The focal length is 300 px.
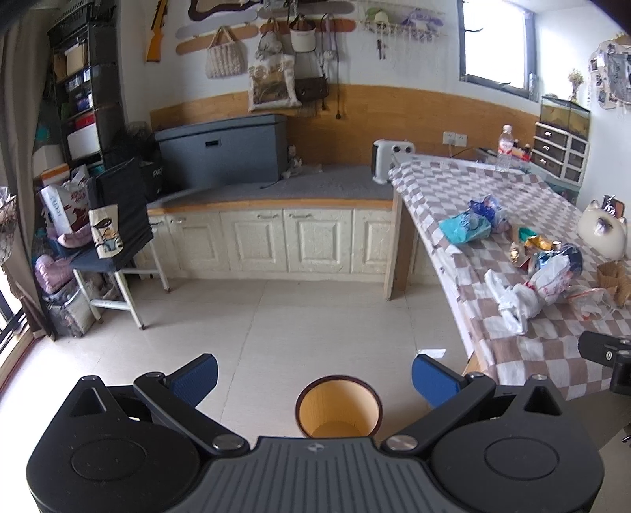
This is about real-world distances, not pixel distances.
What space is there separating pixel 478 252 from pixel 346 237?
3.345 ft

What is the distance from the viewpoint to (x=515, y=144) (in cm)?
146.2

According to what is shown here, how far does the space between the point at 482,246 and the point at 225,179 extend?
140.4 cm

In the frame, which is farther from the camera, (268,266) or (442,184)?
(268,266)

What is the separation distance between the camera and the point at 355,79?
4.663 feet

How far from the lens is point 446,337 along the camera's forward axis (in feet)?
4.139

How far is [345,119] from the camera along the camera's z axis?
1.579 m

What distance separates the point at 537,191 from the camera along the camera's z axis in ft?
2.730

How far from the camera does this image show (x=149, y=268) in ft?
5.193

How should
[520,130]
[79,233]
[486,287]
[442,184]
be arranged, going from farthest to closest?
[520,130] > [79,233] > [442,184] > [486,287]

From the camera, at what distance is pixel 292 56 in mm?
1309

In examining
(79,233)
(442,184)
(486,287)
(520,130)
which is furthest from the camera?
(520,130)

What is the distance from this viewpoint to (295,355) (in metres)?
1.231

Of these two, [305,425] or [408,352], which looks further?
[408,352]

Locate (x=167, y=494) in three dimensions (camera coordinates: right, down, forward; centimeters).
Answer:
(-2.8, 3.9, 4.1)

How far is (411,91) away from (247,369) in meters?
1.782

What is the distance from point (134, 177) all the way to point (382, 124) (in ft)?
4.704

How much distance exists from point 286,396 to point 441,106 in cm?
181.9

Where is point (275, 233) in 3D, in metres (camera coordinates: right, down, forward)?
(-0.205, -0.282, 1.486)

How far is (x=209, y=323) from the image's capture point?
1403 millimetres

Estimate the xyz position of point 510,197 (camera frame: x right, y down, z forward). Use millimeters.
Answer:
(607, -282, 739)

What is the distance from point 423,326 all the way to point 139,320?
1.434 m

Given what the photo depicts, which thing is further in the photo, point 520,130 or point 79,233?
point 520,130
